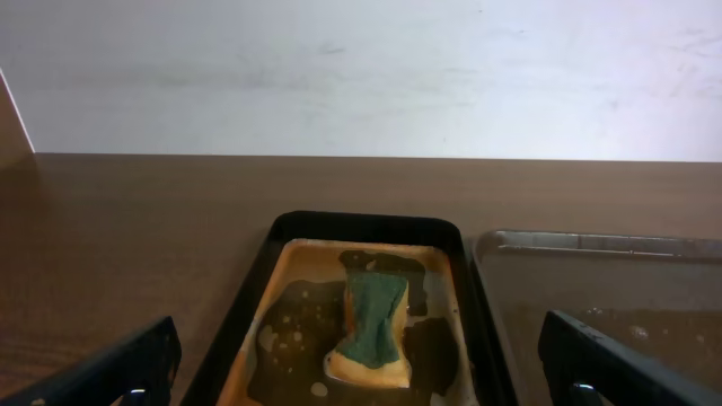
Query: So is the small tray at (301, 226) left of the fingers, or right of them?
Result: left
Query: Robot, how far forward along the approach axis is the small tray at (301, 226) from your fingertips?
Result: 27.9 cm
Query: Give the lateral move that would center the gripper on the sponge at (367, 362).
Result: right by 0.5 cm
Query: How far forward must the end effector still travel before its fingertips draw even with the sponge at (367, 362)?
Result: 11.3 cm
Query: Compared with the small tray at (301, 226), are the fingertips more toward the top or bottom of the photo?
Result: bottom
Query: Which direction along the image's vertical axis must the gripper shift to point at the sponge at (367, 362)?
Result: down
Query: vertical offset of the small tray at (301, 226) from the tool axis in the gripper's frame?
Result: down by 12.6 cm
